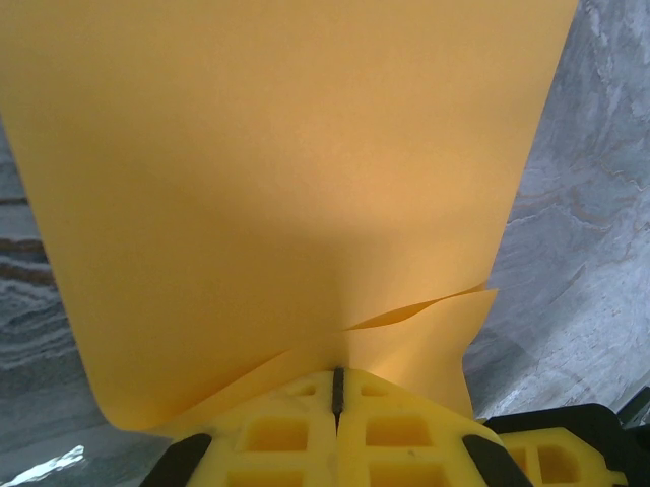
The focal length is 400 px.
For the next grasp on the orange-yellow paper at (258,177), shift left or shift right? Relative to the end effector, the orange-yellow paper at (258,177) falls on the left.
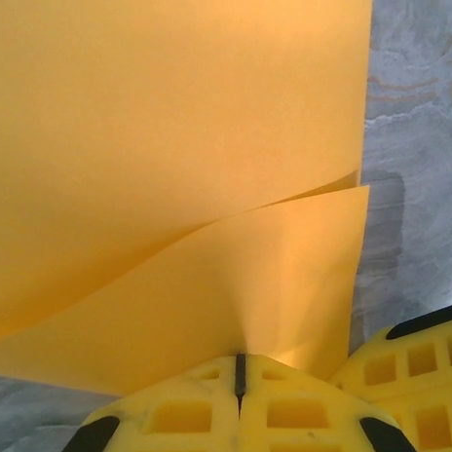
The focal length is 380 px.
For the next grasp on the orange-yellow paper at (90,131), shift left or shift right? Relative to the end effector, the orange-yellow paper at (90,131) falls on the left.
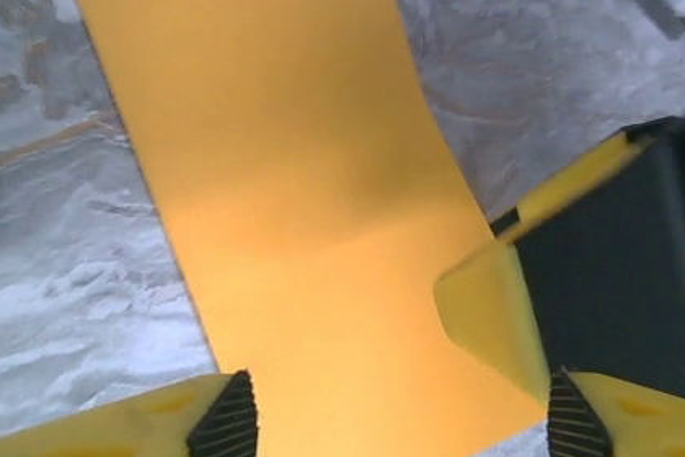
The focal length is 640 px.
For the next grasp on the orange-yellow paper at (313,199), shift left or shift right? Relative to the end effector, the orange-yellow paper at (313,199) falls on the left.
